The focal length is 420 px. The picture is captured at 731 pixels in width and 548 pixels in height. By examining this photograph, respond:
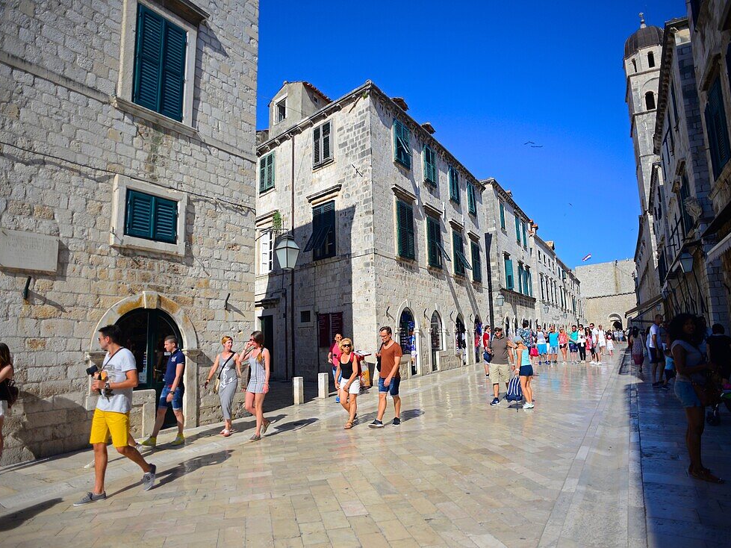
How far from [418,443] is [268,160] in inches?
656

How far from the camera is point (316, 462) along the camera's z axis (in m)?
5.49

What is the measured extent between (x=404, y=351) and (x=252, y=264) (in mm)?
8560

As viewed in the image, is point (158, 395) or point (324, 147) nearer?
point (158, 395)

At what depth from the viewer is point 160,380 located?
7.94 metres

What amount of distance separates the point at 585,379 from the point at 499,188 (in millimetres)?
17236

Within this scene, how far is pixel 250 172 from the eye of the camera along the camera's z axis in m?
9.93

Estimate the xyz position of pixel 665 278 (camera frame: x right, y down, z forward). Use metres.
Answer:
(15.77, 0.25, 21.59)

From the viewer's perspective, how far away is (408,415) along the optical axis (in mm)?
8590

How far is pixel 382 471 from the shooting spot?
16.2ft

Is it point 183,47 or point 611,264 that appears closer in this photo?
point 183,47

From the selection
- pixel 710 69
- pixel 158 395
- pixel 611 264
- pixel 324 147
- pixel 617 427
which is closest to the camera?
pixel 617 427

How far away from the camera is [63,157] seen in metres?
6.95

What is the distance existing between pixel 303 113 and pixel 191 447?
55.2 feet

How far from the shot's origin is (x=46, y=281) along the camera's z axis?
6.57m

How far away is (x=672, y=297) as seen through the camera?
66.1ft

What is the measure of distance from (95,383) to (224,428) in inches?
155

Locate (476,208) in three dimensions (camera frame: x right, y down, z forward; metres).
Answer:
(6.61, -3.91, 24.83)

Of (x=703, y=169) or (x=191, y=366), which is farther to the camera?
(x=703, y=169)

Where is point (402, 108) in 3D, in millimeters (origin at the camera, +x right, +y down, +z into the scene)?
(1608, -7081, 17884)

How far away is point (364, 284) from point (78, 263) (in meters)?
9.47

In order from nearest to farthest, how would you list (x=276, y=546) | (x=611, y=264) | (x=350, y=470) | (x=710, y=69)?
(x=276, y=546)
(x=350, y=470)
(x=710, y=69)
(x=611, y=264)

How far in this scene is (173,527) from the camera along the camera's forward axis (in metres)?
3.67
